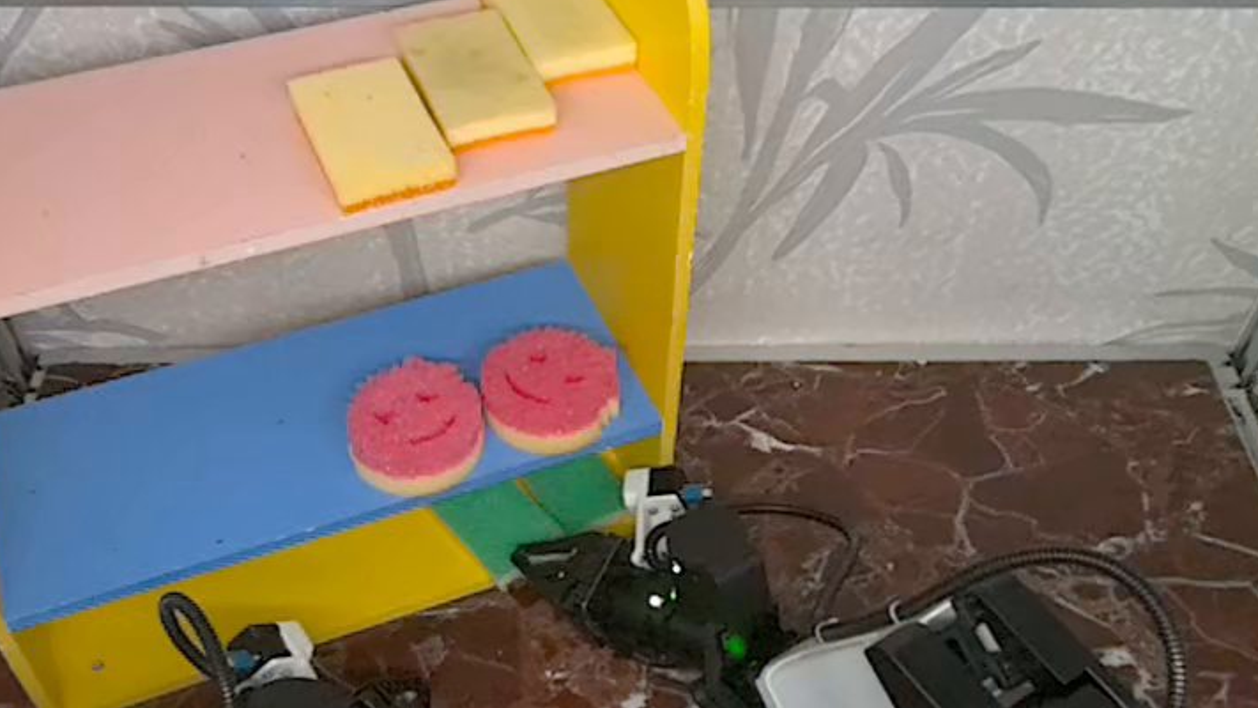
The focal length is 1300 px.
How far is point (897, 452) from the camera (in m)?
1.177
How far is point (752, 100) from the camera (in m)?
1.079
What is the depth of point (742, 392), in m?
1.216
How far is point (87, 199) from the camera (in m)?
0.755
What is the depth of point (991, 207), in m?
1.168
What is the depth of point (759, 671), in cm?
85.0
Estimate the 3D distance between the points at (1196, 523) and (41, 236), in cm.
93.7
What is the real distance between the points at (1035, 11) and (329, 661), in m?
0.754
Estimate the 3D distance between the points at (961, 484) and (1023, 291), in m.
0.217
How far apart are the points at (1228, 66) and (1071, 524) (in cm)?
39.2
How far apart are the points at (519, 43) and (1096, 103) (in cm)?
53.4
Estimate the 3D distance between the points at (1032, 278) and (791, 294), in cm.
22.5
